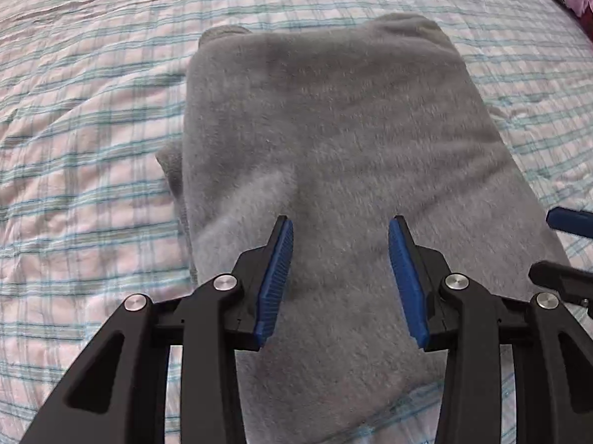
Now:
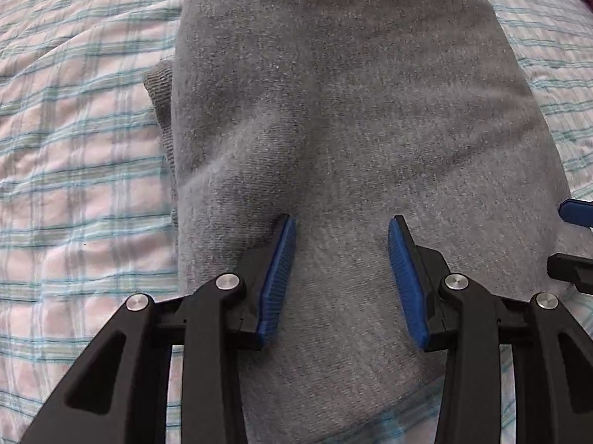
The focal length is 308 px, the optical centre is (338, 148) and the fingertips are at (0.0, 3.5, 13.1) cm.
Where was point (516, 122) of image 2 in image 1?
[482, 168]
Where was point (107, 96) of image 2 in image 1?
[123, 164]
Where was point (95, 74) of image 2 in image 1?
[109, 142]
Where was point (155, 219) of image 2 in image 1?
[176, 272]
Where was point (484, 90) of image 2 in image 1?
[450, 143]
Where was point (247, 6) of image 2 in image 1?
[240, 91]
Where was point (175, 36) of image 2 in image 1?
[178, 106]
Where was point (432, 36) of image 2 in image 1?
[403, 98]
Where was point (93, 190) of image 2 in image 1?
[121, 248]
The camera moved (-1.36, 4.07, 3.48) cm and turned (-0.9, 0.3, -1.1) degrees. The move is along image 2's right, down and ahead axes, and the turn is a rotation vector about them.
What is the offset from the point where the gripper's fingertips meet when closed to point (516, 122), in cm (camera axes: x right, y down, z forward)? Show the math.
In image 1: (482, 168)
Lens distortion: too large to triangulate
Estimated depth ≈ 17.6 cm
Right of the camera ≈ 11.6 cm
Down from the camera ≈ -1.7 cm
Offset = (right, down, depth) - fingertips = (11.6, -1.7, 17.6) - (0.0, 3.5, 13.1) = (11.6, -5.2, 4.5) cm
If I closed now, would that point be between the fingertips? no
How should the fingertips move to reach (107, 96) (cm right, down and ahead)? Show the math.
In image 1: (123, 164)
Lens distortion: too large to triangulate
Estimated depth ≈ 16.2 cm
Right of the camera ≈ -15.5 cm
Down from the camera ≈ -3.5 cm
Offset = (right, down, depth) - fingertips = (-15.5, -3.5, 16.2) - (0.0, 3.5, 13.1) = (-15.5, -7.0, 3.1) cm
If I closed now, would that point be between the fingertips? no
